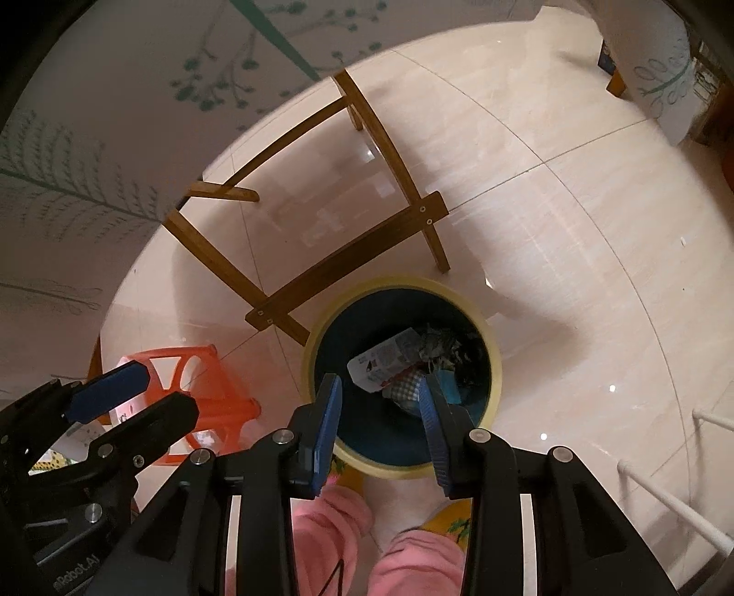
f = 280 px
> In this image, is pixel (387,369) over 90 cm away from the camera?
No.
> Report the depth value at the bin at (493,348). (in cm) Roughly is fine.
29 cm.
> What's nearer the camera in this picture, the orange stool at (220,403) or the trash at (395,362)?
The trash.
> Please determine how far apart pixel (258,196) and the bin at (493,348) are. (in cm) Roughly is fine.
89 cm.
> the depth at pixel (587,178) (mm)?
506 mm.
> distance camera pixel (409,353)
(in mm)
530 mm.
